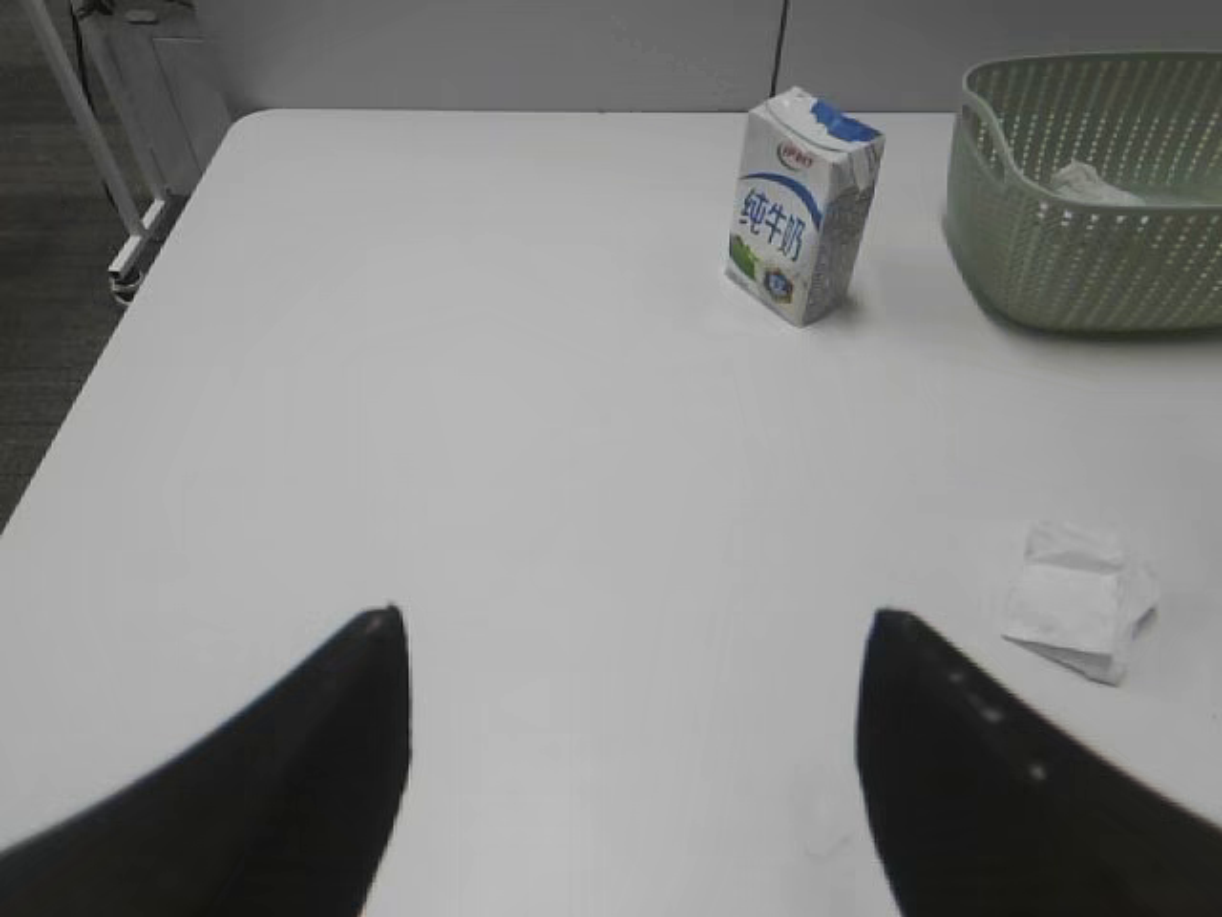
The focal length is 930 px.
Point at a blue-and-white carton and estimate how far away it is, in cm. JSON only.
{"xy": [808, 172], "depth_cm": 46.4}
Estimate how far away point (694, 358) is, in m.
0.51
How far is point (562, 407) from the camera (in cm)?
48.0
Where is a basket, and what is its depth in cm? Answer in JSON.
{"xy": [1054, 262], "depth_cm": 47.0}
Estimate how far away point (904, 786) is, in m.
0.10
